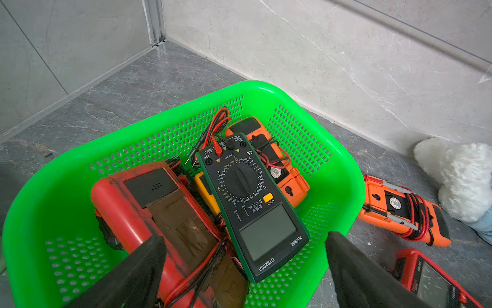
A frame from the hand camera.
Q1. Nudging the green basket located at x=59, y=254 so it sits nearer the image's vertical centre line means moving it which way, left or right?
Options: left | right
A1. right

Q2. If the dark green multimeter located at x=269, y=233's image x-coordinate (increasing rightward) were mistakenly reported using the scuffed red multimeter located at x=419, y=274's, would the value be too large or too small?
Options: too small | too large
A2. too large

Q3. To pass between the scuffed red multimeter located at x=419, y=274 and the dark green multimeter located at x=269, y=233 without going around either, which side of the scuffed red multimeter located at x=419, y=274 should the fingers skim past, right or left?
Options: right | left
A3. left

Q4. To hold on to the part of the green basket located at x=59, y=254 with a single half-width crop, which side should I cut away, right or left?
Options: right | left
A4. right

